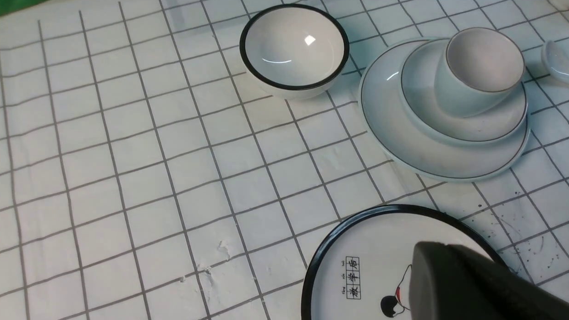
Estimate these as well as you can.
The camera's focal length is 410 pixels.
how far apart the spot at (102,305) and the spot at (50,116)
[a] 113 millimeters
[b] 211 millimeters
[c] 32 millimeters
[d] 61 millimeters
[b] 211 millimeters

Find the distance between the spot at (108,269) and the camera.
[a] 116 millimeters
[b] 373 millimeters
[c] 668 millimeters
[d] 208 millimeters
[b] 373 millimeters

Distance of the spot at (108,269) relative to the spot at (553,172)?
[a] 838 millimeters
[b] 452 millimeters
[b] 452 millimeters

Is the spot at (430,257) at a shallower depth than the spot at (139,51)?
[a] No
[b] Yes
[b] Yes

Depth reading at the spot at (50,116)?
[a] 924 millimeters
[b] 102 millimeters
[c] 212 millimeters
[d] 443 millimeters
[d] 443 millimeters

